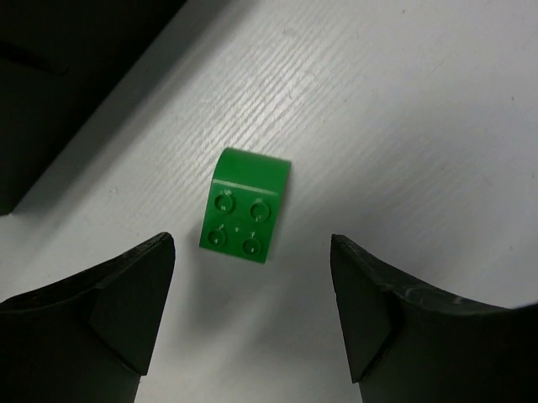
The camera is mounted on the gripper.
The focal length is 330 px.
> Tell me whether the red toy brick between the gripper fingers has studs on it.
The brick is green; it has studs.
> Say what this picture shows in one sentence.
A green studded toy brick with a curved end lies on a pale surface between two black gripper fingers, with a dark object in the upper left corner.
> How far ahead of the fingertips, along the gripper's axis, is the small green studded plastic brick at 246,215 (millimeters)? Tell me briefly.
The small green studded plastic brick at 246,215: 8 mm.
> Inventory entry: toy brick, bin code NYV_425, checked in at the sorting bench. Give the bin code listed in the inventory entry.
NYV_425
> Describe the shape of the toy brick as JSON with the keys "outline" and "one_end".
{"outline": "roughly rectangular", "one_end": "curved"}
